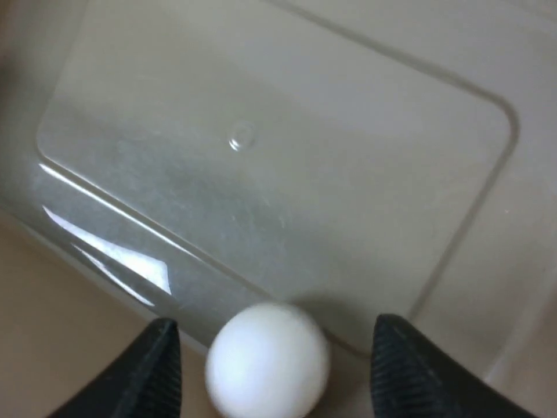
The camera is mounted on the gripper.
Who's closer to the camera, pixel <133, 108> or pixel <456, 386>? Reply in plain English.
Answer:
Pixel <456, 386>, by the look of it.
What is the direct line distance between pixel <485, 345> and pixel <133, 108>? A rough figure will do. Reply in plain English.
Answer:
Straight line: 161 millimetres.
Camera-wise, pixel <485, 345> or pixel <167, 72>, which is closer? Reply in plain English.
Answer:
I'd say pixel <485, 345>.
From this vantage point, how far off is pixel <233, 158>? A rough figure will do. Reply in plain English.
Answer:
Somewhere near 205 millimetres.
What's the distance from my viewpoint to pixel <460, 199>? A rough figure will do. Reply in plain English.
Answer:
184 millimetres or so.
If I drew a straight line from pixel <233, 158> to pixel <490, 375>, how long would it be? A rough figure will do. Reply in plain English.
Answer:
Around 120 millimetres, point to point.
